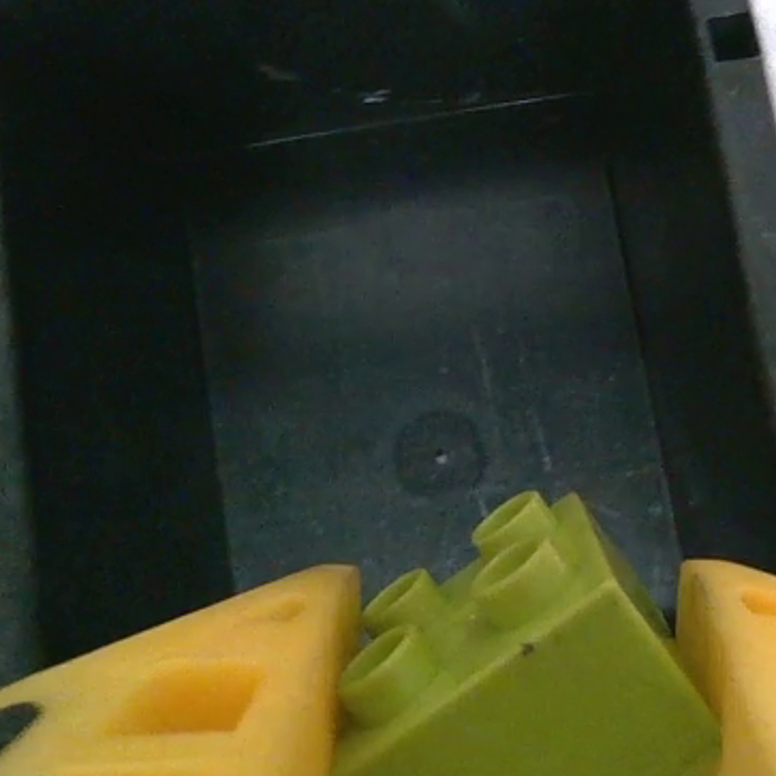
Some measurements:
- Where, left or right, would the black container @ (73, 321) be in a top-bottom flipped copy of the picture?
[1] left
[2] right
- 1
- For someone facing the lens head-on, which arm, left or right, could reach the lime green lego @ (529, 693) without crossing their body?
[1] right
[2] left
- 2
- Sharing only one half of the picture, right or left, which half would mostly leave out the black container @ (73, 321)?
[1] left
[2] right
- 2
